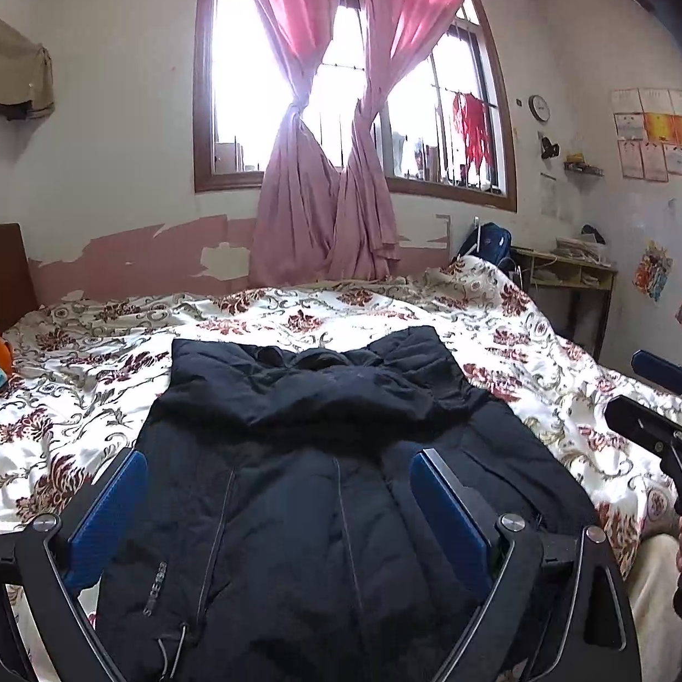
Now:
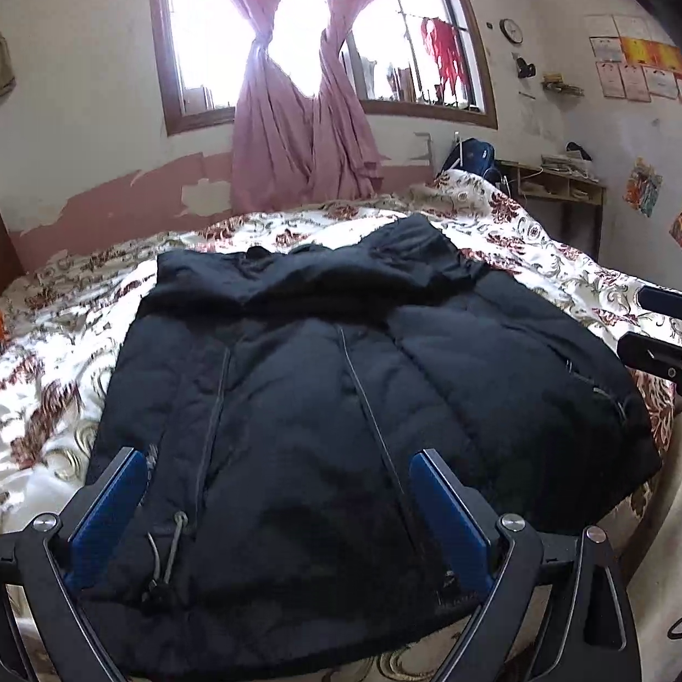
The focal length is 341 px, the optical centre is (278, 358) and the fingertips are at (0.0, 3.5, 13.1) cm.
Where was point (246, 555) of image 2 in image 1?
[237, 670]
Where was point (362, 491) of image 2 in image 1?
[334, 632]
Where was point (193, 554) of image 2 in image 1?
[193, 658]
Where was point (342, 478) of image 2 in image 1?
[319, 619]
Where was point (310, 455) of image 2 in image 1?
[296, 596]
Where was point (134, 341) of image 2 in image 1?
[145, 448]
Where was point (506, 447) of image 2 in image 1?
[458, 606]
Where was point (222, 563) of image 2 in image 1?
[218, 674]
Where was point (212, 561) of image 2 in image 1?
[209, 671]
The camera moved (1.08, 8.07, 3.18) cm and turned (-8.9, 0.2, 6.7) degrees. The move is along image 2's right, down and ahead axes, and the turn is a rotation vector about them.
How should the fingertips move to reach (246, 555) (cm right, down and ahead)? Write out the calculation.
In image 1: (237, 670)
Lens distortion: too large to triangulate
Depth ≈ 14.5 cm
Right of the camera ≈ -1.5 cm
Down from the camera ≈ 9.6 cm
Offset = (right, down, depth) - fingertips = (-1.5, 9.6, 14.5) - (0.0, 3.5, 13.1) = (-1.5, 6.1, 1.4) cm
If I closed now, would that point be between the fingertips? no
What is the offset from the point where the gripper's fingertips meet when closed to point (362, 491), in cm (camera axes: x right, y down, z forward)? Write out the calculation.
In image 1: (334, 632)
Lens distortion: too large to triangulate
Depth ≈ 18.1 cm
Right of the camera ≈ 4.8 cm
Down from the camera ≈ 7.6 cm
Offset = (right, down, depth) - fingertips = (4.8, 7.6, 18.1) - (0.0, 3.5, 13.1) = (4.8, 4.1, 5.0) cm
If I closed now, would that point be between the fingertips? no
